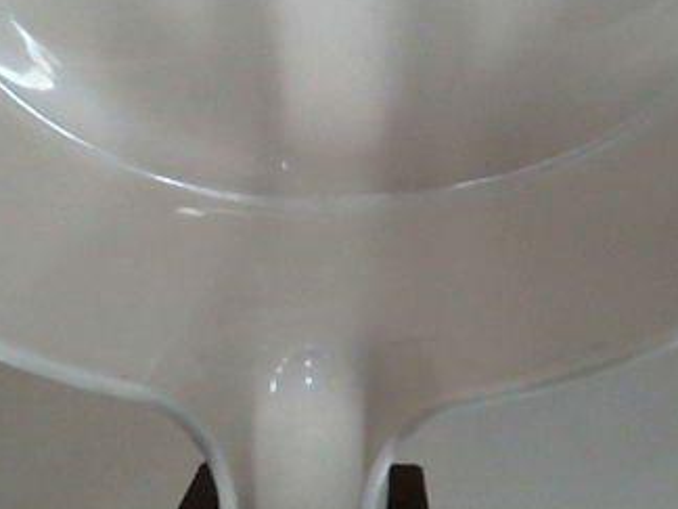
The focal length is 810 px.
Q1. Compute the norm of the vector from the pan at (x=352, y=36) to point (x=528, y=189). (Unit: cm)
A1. It's about 4.9 centimeters.

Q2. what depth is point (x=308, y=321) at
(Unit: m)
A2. Looks like 0.160 meters.

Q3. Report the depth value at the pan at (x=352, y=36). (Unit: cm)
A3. I'd say 17.0 centimeters.

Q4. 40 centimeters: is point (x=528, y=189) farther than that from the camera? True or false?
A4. false

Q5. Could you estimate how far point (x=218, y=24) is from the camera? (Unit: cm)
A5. Looks like 17.1 centimeters.

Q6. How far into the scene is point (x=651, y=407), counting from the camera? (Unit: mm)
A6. 546 millimeters from the camera.

